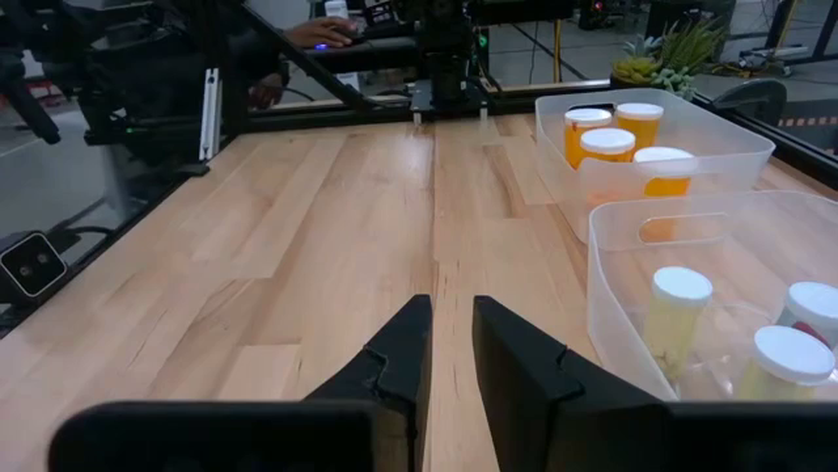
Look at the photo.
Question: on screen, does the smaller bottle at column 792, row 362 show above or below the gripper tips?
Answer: below

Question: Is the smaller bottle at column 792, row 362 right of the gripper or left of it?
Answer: right

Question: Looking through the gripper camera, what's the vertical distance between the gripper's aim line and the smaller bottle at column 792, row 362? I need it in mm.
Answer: down 50 millimeters

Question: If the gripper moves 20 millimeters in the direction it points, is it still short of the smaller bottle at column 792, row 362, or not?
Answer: yes

